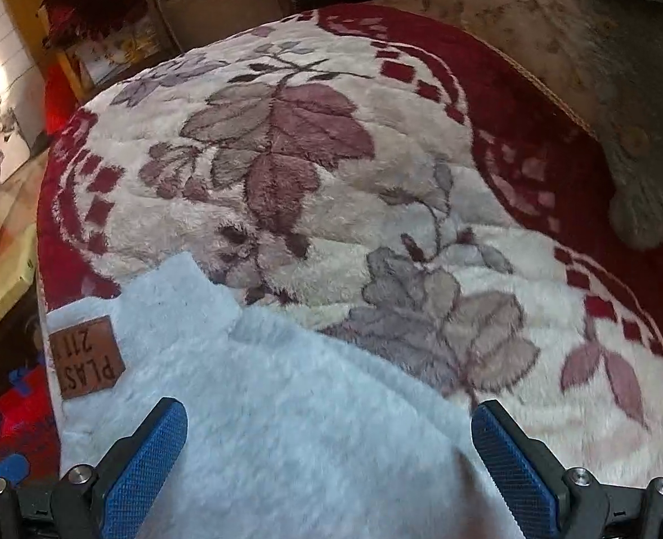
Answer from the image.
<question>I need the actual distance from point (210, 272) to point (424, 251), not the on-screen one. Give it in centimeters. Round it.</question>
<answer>around 15 cm</answer>
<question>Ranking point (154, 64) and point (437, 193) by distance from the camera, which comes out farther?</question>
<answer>point (154, 64)</answer>
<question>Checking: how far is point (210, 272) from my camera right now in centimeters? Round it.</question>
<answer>around 23 cm</answer>
